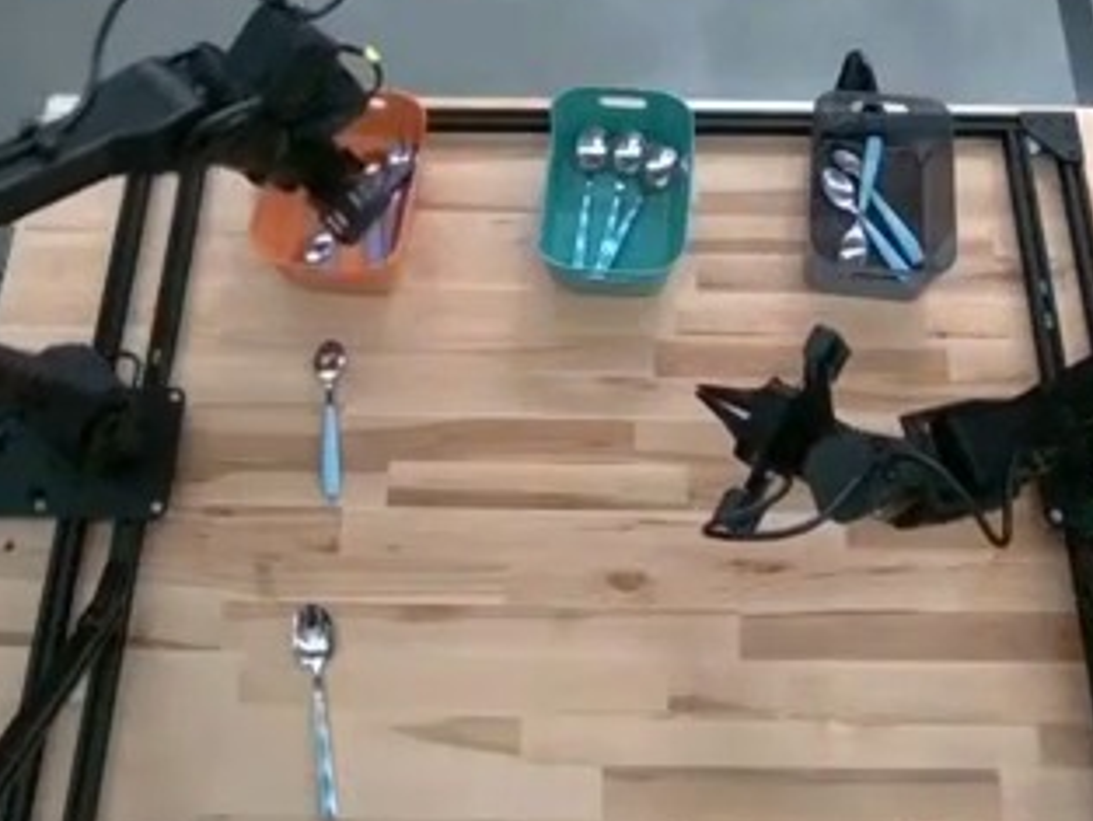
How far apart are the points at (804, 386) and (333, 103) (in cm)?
44.8
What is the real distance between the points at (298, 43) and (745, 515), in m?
0.496
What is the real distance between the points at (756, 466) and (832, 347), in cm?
12.6
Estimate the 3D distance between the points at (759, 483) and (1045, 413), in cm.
23.0
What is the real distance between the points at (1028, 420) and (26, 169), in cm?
69.0
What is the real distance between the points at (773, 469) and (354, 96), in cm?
44.6
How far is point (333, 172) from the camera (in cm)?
95.0
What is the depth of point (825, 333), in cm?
88.7
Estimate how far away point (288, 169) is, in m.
0.906
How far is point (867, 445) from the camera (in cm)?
77.1
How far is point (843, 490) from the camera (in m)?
0.770
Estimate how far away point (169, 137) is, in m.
0.772
